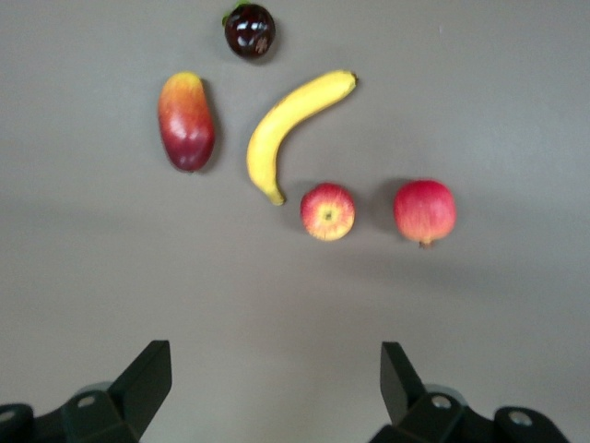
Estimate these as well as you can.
1. Check whether the end effector's approach axis comes within 30 mm of the apple at pixel <326, 211>. True or false?
False.
2. need to line up on the banana, how much each way
47 mm right, 204 mm up.
3. How far is it, along the gripper's heading, from the fingertips to the banana?
285 mm.
